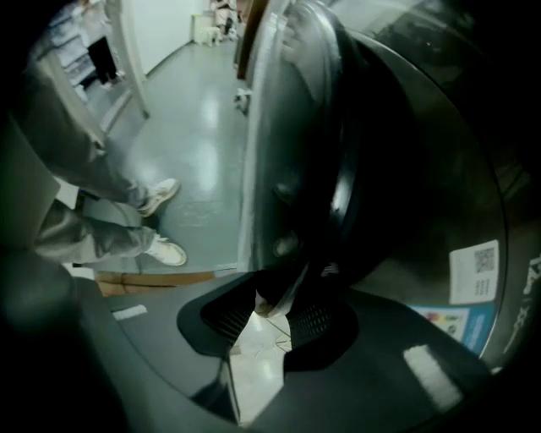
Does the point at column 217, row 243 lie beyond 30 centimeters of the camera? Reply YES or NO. YES
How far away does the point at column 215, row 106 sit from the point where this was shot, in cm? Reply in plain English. Roughly 84.6 centimeters from the viewpoint.
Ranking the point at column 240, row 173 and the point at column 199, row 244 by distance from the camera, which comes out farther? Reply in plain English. The farther one is the point at column 240, row 173.
